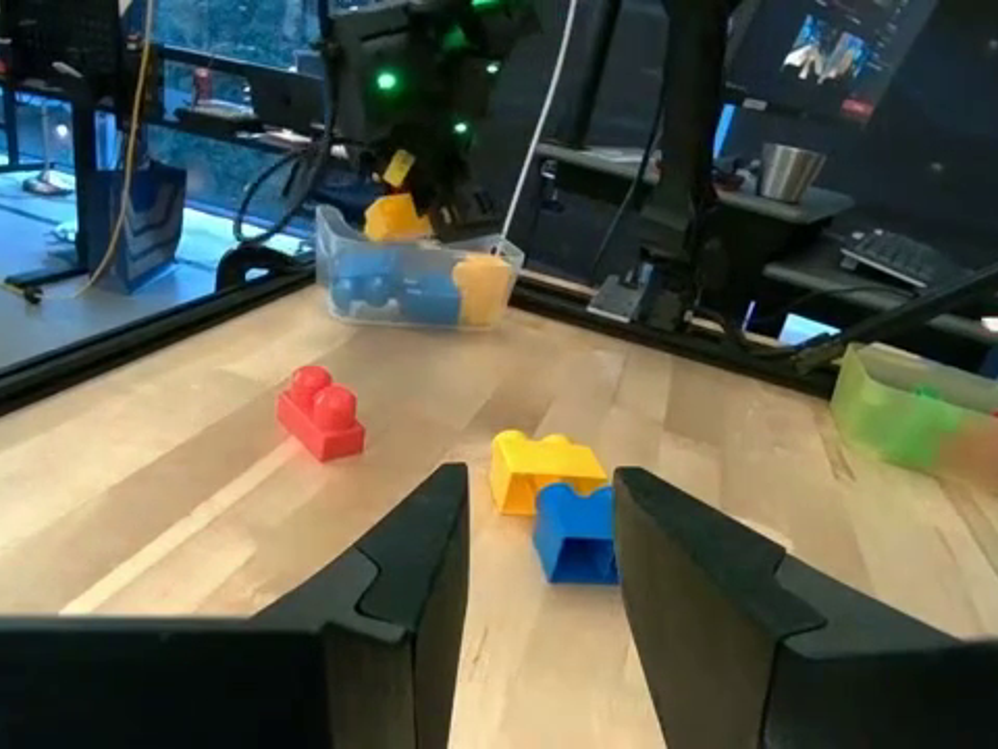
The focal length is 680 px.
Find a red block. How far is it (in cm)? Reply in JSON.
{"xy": [317, 404], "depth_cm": 42.7}
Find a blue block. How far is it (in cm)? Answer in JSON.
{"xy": [574, 519], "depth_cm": 36.7}
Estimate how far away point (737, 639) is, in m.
0.07
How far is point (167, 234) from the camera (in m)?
2.96
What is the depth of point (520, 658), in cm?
31.4
